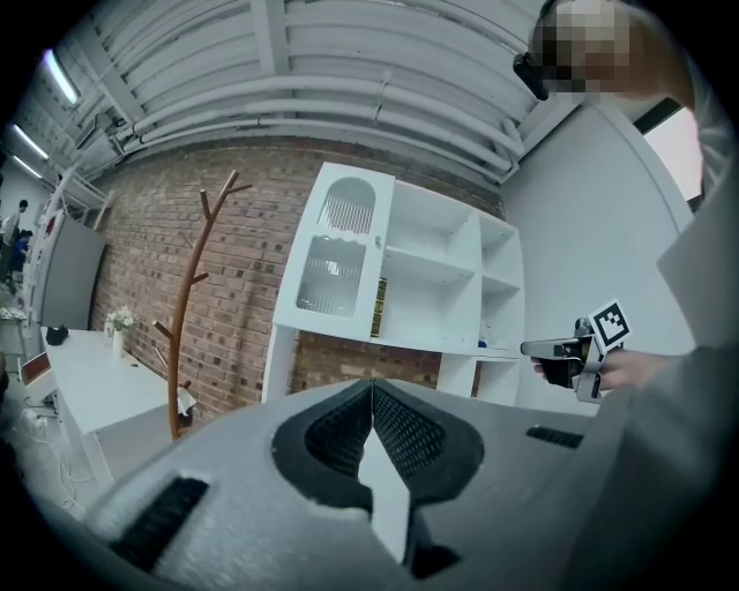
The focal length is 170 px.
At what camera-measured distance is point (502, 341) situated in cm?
66.6

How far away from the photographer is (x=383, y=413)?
9.3cm

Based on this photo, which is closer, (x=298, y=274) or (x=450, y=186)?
(x=298, y=274)

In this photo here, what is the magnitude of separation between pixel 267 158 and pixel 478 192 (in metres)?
1.605

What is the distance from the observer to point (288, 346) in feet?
2.090

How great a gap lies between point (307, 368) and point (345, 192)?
786mm

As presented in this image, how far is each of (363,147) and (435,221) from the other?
0.829 m

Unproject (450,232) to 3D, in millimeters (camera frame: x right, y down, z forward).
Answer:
(444, -344, 879)

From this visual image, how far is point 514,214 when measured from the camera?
1.075 m

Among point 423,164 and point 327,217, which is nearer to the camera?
point 327,217

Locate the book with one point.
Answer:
(378,308)

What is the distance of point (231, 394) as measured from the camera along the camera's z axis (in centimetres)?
67.9

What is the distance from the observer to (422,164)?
110.3cm

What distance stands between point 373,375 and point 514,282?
832mm

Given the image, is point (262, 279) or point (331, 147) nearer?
point (262, 279)

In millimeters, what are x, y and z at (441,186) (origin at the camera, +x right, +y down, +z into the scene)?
(515, -785, 1088)

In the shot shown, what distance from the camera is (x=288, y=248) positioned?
0.846m

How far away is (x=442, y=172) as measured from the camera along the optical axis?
44.19 inches
